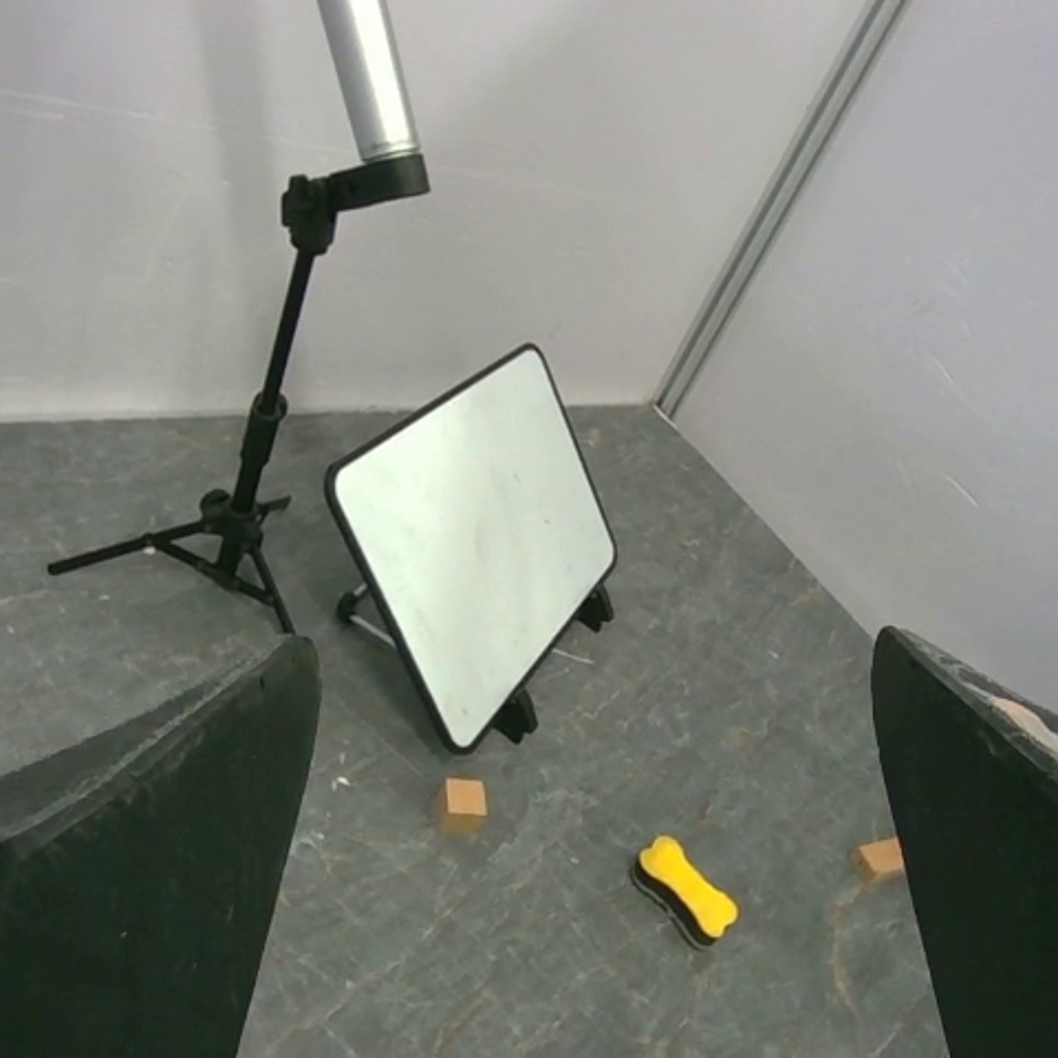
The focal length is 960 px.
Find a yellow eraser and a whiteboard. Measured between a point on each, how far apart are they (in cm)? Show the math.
Yellow eraser: at (668, 880), depth: about 62.2 cm
Whiteboard: at (461, 494), depth: about 66.6 cm
Gap in the image plane: about 29.1 cm
Depth gap = 66.6 - 62.2 = 4.4 cm
Straight-line distance = sqrt(gap in the image plane^2 + depth gap^2) = sqrt(29.1^2 + 4.4^2) = 29.4 cm
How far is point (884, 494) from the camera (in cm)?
99.3
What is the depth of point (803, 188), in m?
1.031
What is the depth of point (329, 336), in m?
0.859
